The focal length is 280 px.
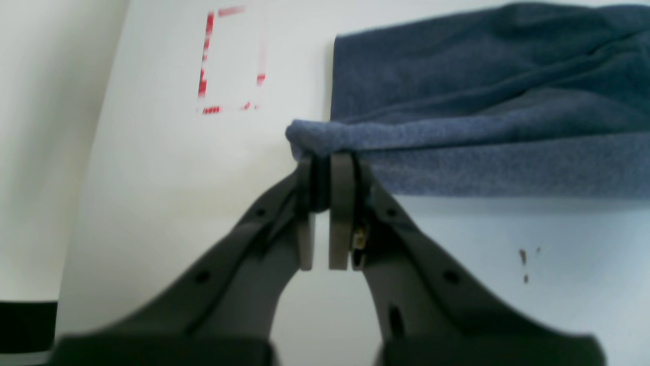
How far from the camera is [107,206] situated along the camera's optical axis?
301 mm

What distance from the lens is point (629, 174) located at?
0.18m

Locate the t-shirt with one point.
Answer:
(482,117)

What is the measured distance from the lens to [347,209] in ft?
0.31

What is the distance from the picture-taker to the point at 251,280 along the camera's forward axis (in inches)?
2.77

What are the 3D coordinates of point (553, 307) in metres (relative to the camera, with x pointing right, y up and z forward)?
(0.154, -0.084, 0.188)

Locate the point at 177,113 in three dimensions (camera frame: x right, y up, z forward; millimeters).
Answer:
(-176, 83, 316)

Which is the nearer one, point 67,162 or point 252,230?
point 252,230

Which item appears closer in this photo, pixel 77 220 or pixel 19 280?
pixel 77 220

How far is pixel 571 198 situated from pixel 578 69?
9.8 cm

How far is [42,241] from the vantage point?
44.7cm

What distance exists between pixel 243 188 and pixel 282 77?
5.02 inches

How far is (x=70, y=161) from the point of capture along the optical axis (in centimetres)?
48.7

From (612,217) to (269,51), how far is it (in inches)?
13.47

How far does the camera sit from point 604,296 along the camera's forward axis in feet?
0.60

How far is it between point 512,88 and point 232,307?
24.7 cm

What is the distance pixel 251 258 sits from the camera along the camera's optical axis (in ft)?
0.23

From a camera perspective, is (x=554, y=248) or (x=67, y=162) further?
(x=67, y=162)
